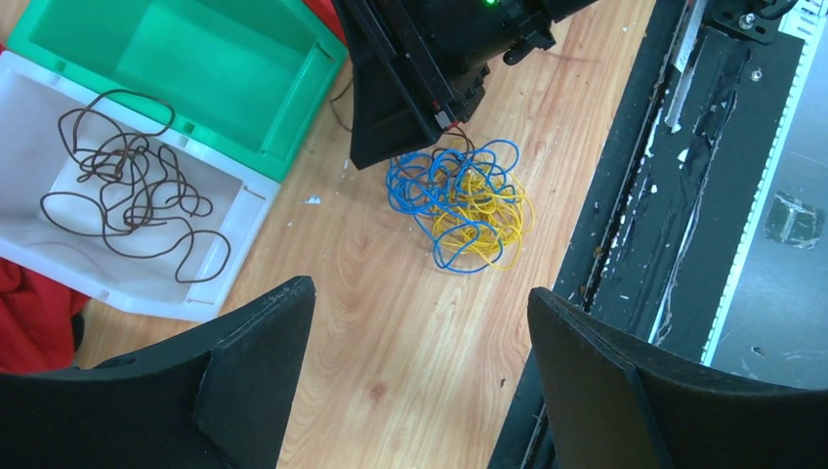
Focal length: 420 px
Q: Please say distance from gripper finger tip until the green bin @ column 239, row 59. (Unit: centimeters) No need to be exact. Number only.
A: 31
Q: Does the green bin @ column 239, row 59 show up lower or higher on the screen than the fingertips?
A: higher
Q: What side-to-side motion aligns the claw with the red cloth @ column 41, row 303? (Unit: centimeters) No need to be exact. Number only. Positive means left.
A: 28
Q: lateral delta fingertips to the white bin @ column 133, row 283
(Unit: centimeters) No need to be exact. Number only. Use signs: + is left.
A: 20
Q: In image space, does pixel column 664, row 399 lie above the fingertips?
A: no
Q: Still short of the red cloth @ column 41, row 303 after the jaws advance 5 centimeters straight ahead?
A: yes
